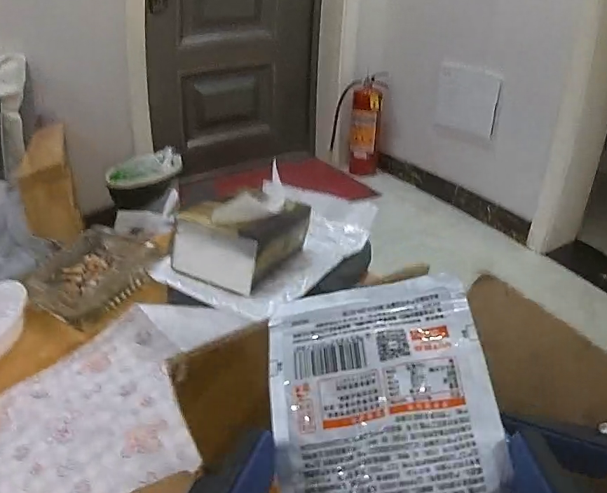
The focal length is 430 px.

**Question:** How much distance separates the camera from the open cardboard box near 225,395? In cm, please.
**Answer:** approximately 17 cm

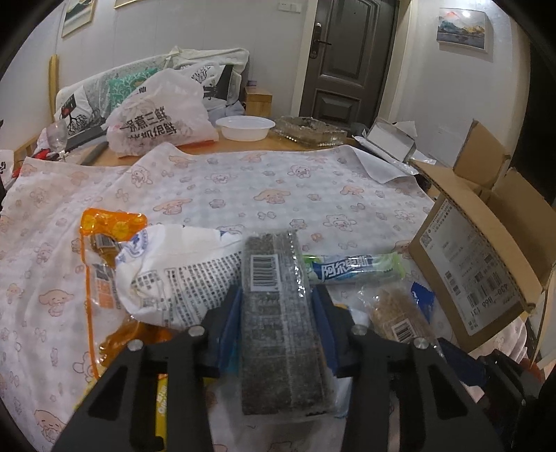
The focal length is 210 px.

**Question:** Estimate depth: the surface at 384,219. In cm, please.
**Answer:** approximately 28 cm

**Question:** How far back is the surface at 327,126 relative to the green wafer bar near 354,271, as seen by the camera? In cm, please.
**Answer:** approximately 34 cm

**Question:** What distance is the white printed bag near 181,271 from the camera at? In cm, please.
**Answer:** approximately 12 cm

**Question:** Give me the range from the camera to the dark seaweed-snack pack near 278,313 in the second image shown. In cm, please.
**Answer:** approximately 11 cm

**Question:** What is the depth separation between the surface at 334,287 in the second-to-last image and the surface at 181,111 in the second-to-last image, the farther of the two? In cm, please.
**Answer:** approximately 148 cm

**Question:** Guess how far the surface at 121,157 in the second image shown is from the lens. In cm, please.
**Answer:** approximately 35 cm

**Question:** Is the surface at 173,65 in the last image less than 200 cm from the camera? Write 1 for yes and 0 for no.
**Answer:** 1

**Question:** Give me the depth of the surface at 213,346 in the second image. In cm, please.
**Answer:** approximately 7 cm

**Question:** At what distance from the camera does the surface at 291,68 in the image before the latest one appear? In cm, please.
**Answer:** approximately 215 cm

